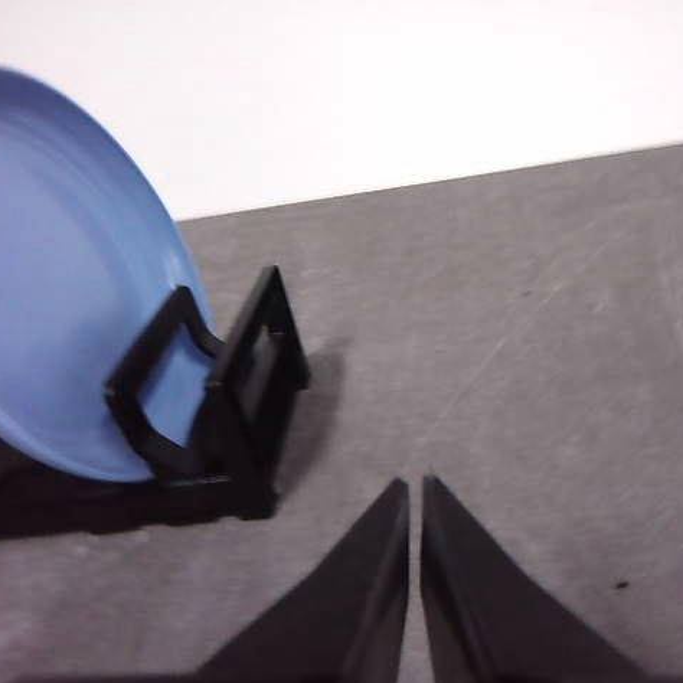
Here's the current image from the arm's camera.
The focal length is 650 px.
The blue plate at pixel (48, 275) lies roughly 26.9 cm from the fingertips.
